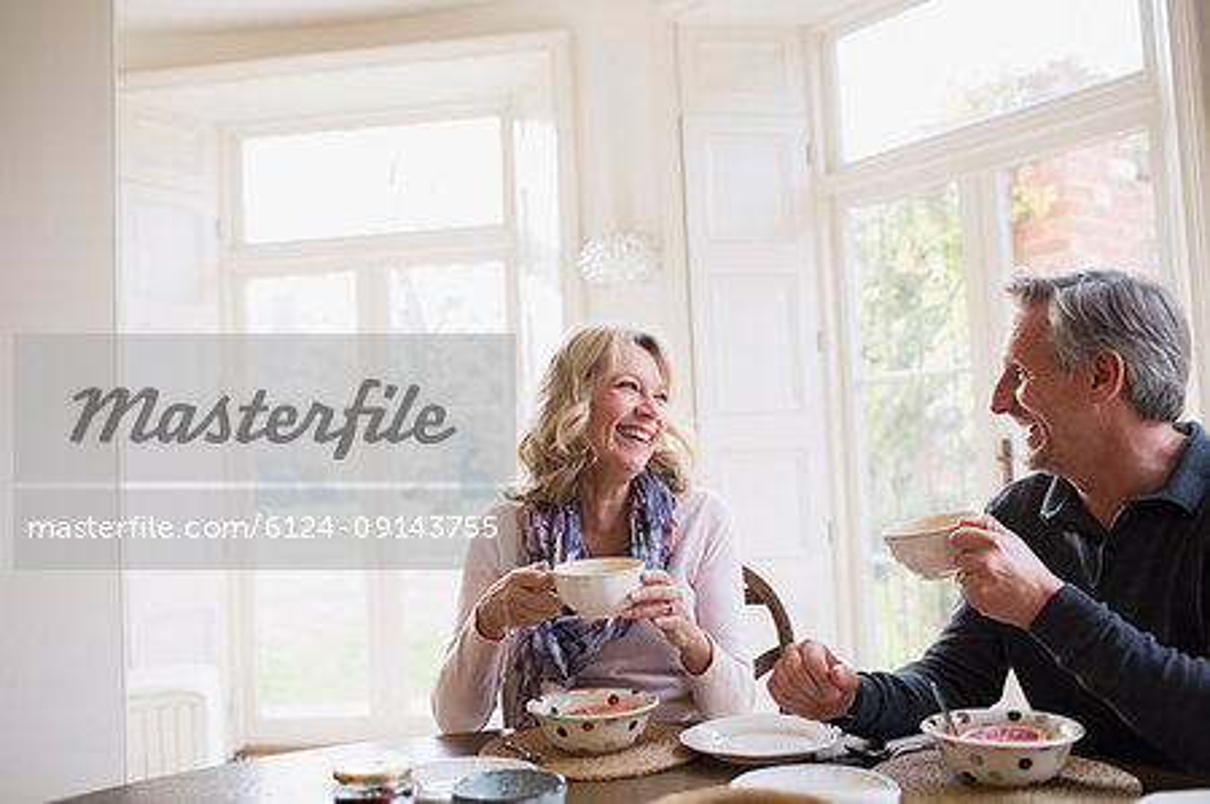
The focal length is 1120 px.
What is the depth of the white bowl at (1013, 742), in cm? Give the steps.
Endpoints: (921, 725), (1084, 735)
Real size ≈ 17.1 cm
Size in pixels = √((1084 - 921)² + (735 - 725)²) = 163 px
Distance = focal length · real size / size in pixels = 1120 · 17.1 / 163 = 117.5 cm
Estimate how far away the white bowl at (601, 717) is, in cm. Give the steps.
Endpoints: (527, 707), (660, 702)
Real size ≈ 16.5 cm
Size in pixels = √((660 - 527)² + (707 - 702)²) = 133 px
Distance = focal length · real size / size in pixels = 1120 · 16.5 / 133 = 138.9 cm
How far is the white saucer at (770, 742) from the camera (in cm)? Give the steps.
Endpoints: (679, 739), (840, 739)
Real size ≈ 20.4 cm
Size in pixels = 840 - 679 = 161 px
Distance = focal length · real size / size in pixels = 1120 · 20.4 / 161 = 141.9 cm
